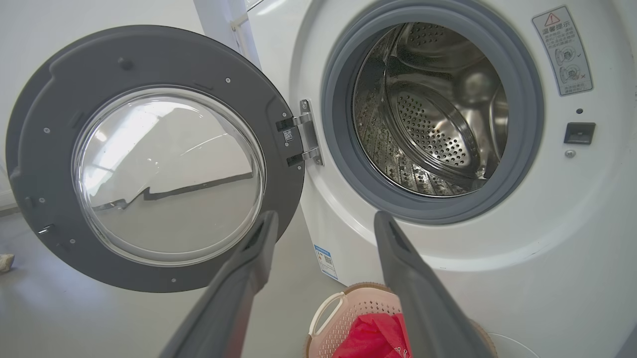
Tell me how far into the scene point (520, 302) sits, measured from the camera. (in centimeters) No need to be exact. It's about 34 centimeters away.
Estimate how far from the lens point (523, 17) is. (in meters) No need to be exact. That's 0.23 meters.
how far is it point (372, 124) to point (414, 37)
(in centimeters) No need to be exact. Around 24 centimeters, point to point.
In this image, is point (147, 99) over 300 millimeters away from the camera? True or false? true
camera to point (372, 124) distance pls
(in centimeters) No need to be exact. 70 centimeters from the camera.
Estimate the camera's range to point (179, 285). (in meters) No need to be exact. The camera is 0.45 meters from point (179, 285).
